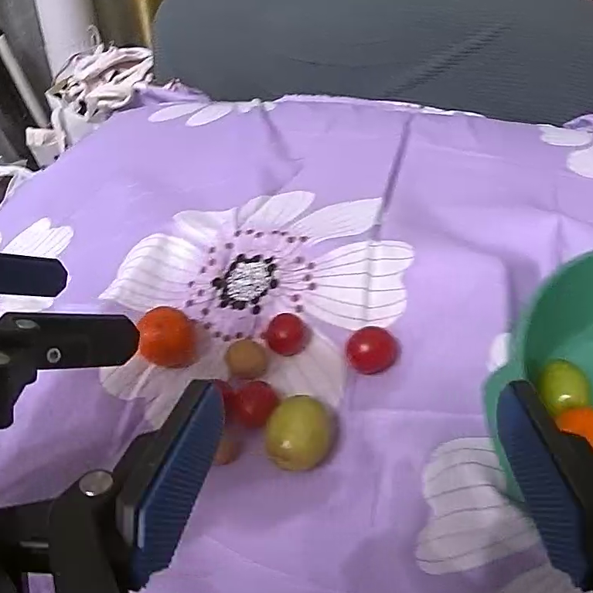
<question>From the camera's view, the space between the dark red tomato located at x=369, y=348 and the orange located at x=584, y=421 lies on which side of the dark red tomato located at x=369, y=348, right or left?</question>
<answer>Right.</answer>
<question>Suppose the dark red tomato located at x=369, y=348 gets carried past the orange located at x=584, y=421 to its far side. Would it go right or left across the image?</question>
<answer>Right.</answer>
